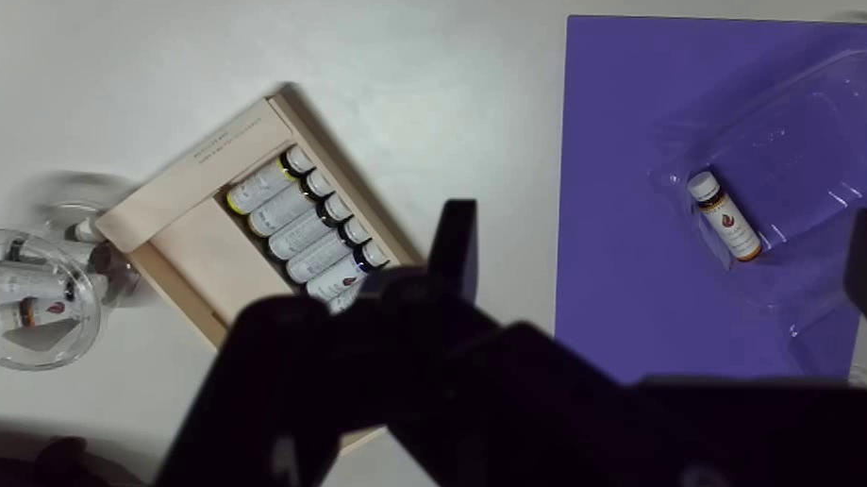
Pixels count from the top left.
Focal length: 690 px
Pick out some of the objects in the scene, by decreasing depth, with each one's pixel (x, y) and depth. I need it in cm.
wooden box: [178, 230], 57.2 cm
small white labeled bottle: [350, 270], 56.0 cm
small white labeled bottle: [86, 231], 55.5 cm
small white labeled bottle: [333, 247], 55.5 cm
small white labeled bottle: [308, 229], 55.0 cm
small white labeled bottle: [295, 200], 54.3 cm
small white labeled bottle: [271, 178], 53.7 cm
small white labeled bottle: [716, 206], 52.4 cm

